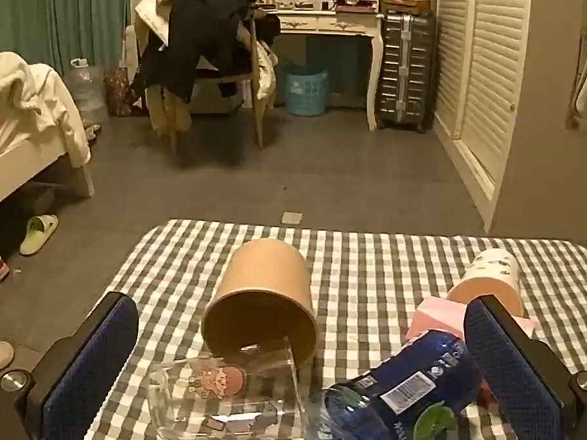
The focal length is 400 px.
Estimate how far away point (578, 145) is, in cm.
114.0
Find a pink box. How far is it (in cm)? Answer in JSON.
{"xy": [438, 314], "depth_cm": 28.5}
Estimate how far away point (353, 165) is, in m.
1.91
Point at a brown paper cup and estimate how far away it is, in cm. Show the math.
Location: (262, 299)
Edges: (215, 292), (312, 306)
Size in pixels = sqrt((312 - 215)^2 + (306 - 292)^2) = 98 px
True size ≈ 6.7 cm
Depth = focal length * true size / size in pixels = 400 * 6.7 / 98 = 27.3 cm
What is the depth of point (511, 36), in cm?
124.8
